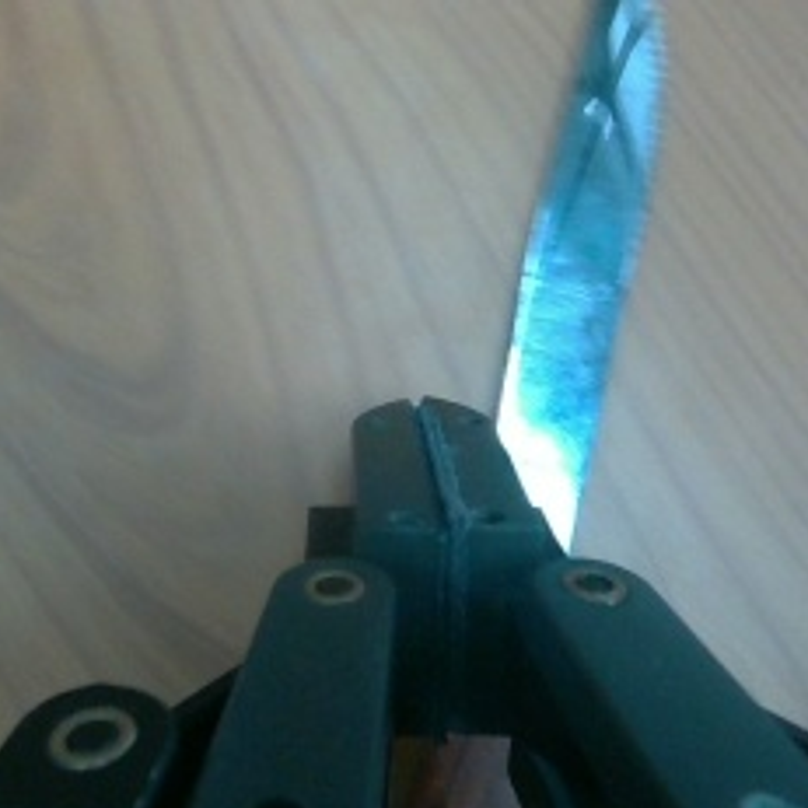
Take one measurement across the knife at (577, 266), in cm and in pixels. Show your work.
Physical size ~ 1.6 cm
Edge pixels: (525, 255), (627, 278)
Size in pixels = sqrt((627 - 525)**2 + (278 - 255)**2) = 105 px
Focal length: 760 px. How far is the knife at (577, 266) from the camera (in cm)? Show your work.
Distance from the camera = focal length * physical size / size in pixels = 760 * 1.6 / 105 = 11.6 cm
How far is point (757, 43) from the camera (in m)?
0.12
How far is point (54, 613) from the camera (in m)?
0.11
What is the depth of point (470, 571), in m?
0.07
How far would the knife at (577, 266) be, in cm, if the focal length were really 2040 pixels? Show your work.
Distance from the camera = focal length * physical size / size in pixels = 2040 * 1.6 / 105 = 31.1 cm
